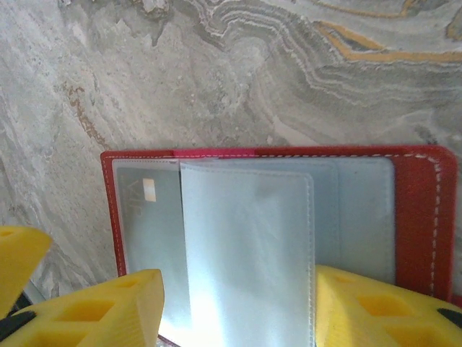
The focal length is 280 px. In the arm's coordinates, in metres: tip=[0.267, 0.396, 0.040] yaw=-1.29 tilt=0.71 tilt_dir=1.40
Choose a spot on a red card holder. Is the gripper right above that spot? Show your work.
Red card holder: pixel (426, 169)
Where the gripper would land: (254, 267)
Offset right in the picture ≈ 0.048 m
Offset up in the picture ≈ 0.038 m
Picture right, in the arm's axes = (cos(yaw), sin(yaw)) = (cos(-1.29), sin(-1.29)) = (0.277, -0.961)
Picture up, in the arm's axes = (-sin(yaw), cos(yaw)) = (0.961, 0.277)
Move = offset right × picture right + offset up × picture up = 0.048 × (0.277, -0.961) + 0.038 × (0.961, 0.277) = (0.050, -0.036) m
Target = tip + move = (0.267, 0.396) + (0.050, -0.036) = (0.317, 0.360) m
Distance to move = √(0.050² + (-0.036)²) = 0.062 m
Lined up (within 0.02 m)? 0.062 ≥ 0.02, so no
